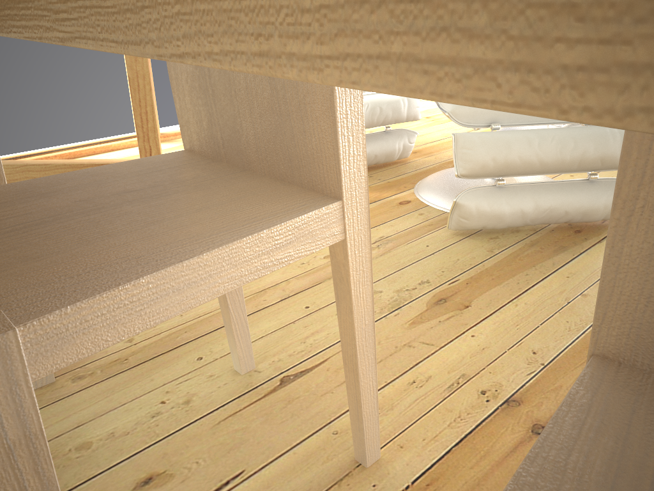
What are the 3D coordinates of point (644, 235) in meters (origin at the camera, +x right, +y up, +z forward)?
(0.18, 0.00, 0.32)

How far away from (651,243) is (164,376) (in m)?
0.93

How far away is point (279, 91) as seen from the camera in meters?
0.66

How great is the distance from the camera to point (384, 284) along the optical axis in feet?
4.54

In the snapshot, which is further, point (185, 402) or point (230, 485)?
point (185, 402)

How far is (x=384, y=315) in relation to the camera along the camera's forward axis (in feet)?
4.10

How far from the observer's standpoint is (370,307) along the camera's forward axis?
74 cm

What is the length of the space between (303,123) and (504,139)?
1.03 m

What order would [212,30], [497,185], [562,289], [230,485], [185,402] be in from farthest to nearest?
[497,185] → [562,289] → [185,402] → [230,485] → [212,30]

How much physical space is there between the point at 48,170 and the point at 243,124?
172 centimetres

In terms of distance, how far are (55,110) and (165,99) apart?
0.79 m

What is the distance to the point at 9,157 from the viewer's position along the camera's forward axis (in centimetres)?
216

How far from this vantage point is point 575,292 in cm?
133

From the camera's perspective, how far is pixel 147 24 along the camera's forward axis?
0.26 meters

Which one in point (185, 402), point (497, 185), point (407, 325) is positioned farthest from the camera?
point (497, 185)

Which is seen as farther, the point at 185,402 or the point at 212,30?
the point at 185,402

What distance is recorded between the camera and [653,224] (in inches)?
12.2

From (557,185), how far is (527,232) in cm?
16

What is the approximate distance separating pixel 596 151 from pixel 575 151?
59mm

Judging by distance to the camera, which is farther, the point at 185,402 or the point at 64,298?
the point at 185,402

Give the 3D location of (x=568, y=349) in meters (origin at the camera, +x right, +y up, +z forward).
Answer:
(0.48, -0.24, 1.12)

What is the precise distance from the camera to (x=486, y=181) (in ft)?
6.31

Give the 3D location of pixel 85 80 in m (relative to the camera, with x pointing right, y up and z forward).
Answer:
(-0.87, 0.53, 2.04)
